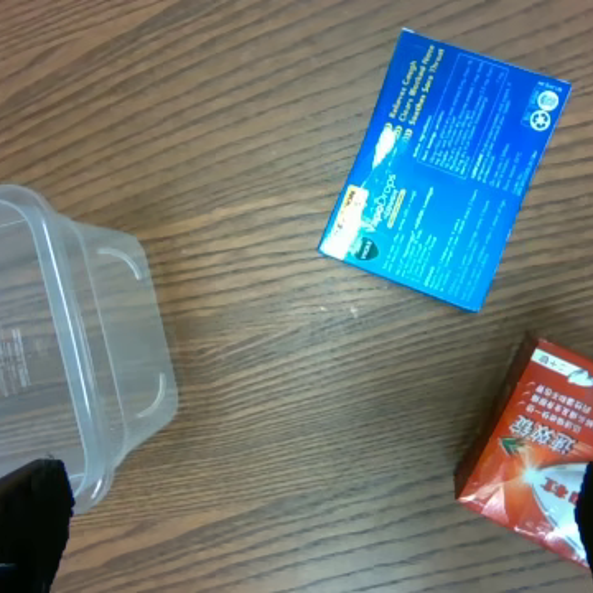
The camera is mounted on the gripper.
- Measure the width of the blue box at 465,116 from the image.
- About 7.7 cm, judging by the image.
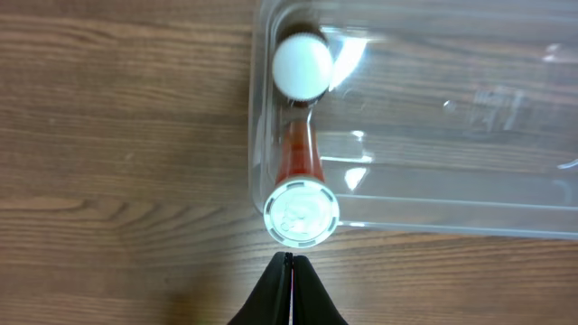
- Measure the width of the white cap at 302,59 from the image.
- About 2.7 cm, judging by the image.
